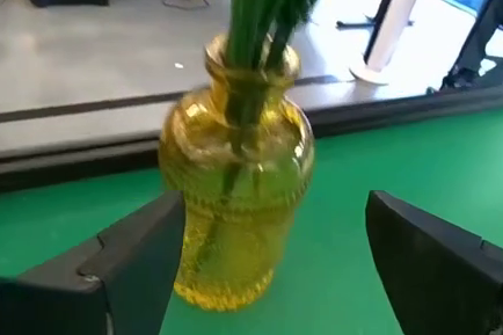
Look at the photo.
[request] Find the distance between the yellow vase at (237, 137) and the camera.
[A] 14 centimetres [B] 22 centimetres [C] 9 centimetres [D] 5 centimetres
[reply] [A] 14 centimetres
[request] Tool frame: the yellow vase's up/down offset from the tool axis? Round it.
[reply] up by 1 centimetre
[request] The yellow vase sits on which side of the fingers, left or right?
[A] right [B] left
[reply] [B] left
